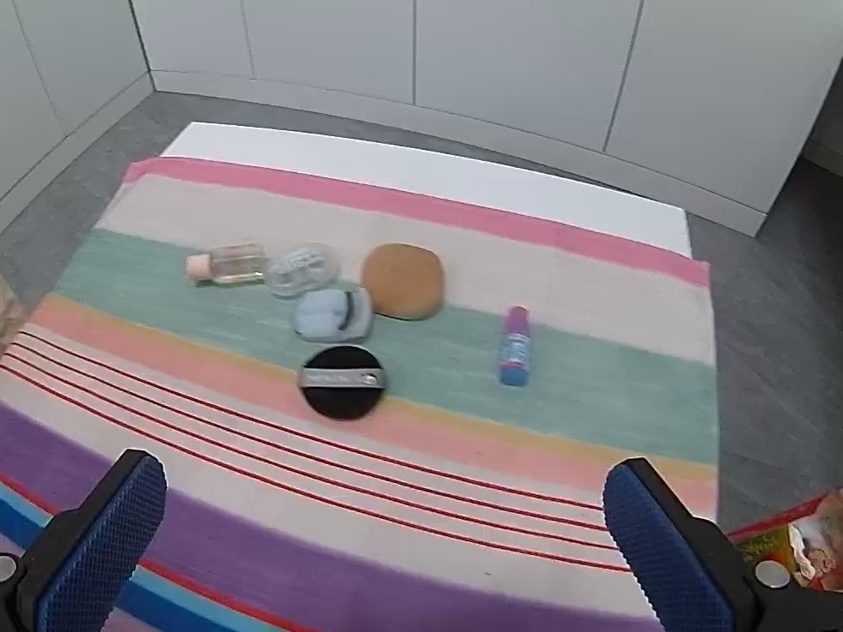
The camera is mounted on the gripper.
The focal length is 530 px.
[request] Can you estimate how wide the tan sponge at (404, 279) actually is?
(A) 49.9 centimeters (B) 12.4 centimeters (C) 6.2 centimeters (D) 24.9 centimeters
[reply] (C)
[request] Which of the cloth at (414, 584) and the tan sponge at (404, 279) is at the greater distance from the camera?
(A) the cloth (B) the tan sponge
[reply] (B)
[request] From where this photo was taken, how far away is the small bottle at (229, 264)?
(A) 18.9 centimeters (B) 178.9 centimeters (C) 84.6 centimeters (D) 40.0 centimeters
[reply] (D)
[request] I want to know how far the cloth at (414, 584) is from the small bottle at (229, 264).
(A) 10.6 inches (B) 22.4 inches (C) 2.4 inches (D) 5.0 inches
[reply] (A)
